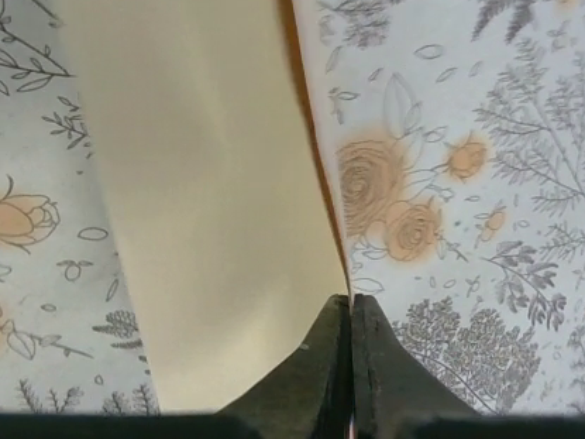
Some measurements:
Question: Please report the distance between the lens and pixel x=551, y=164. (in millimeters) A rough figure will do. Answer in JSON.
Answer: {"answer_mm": 287}

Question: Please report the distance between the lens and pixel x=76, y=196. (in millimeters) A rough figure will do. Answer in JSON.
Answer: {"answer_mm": 185}

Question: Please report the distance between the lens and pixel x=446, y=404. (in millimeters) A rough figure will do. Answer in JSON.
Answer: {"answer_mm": 79}

